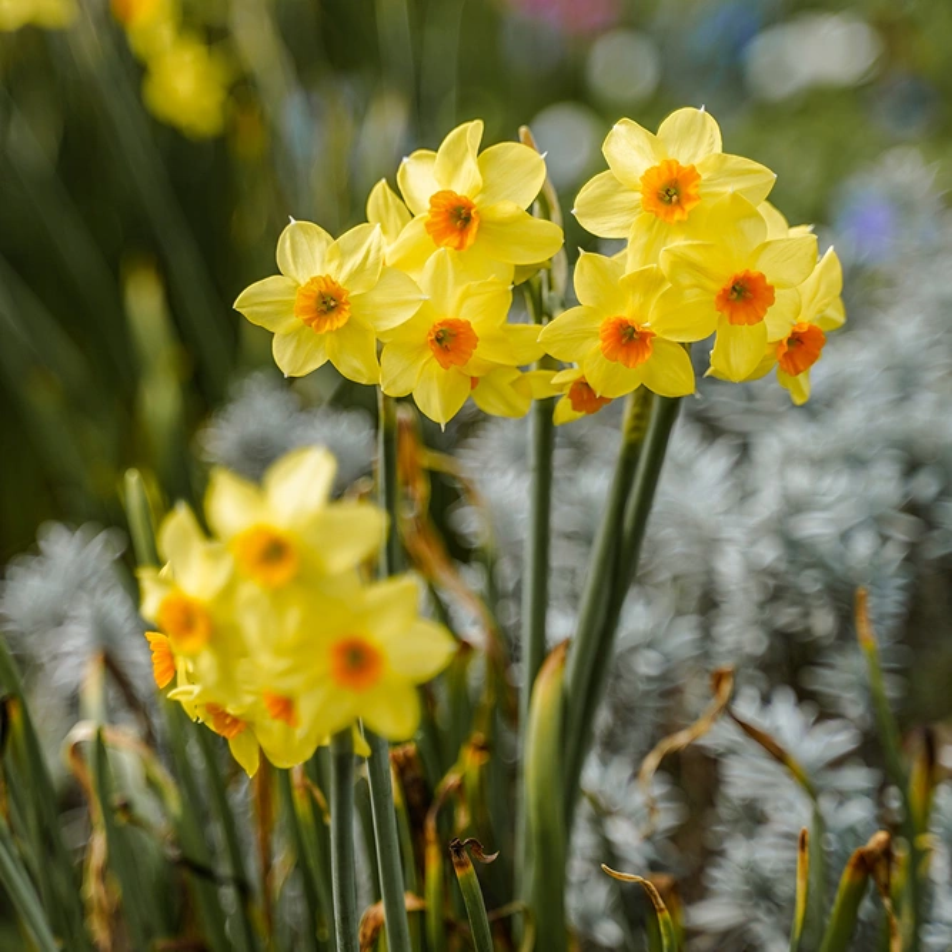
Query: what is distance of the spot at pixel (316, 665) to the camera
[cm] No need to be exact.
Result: 28 centimetres
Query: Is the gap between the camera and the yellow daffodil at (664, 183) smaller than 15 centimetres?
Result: No
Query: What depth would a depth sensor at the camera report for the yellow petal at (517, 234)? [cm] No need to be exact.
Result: 35 centimetres
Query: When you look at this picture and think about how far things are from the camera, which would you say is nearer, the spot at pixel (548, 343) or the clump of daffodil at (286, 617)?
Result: The clump of daffodil at (286, 617)
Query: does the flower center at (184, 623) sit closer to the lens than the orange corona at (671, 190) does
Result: Yes
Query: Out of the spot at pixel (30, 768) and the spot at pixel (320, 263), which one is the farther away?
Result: The spot at pixel (30, 768)
